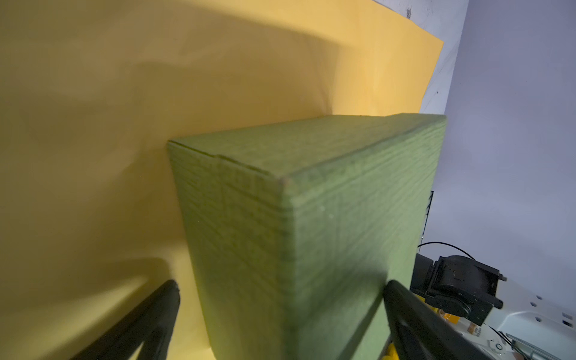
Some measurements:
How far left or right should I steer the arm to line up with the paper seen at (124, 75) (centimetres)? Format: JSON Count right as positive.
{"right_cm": -5.8}

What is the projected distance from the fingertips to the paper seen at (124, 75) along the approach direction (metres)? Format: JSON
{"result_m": 0.020}

